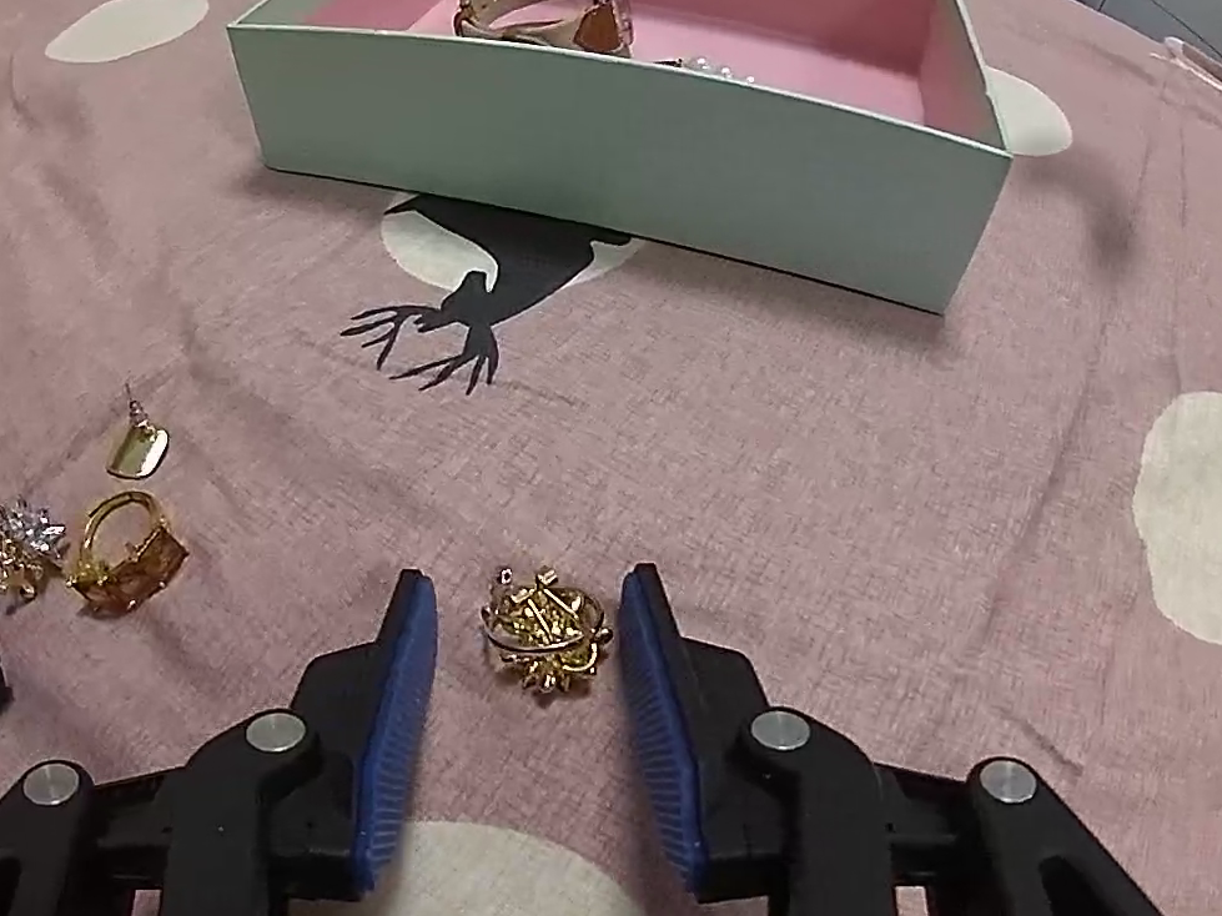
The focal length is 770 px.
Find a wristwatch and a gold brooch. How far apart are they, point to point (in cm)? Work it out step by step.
Wristwatch: pixel (553, 0), depth ~ 27.4 cm
Gold brooch: pixel (546, 627), depth ~ 12.1 cm
Difference across the image ~ 19.2 cm
Depth difference = 27.4 - 12.1 = 15.3 cm
Distance = sqrt(difference across the image**2 + depth difference**2) = sqrt(19.2**2 + 15.3**2) = 24.6 cm
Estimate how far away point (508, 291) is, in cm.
17.7
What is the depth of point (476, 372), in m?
0.160
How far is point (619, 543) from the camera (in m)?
0.134
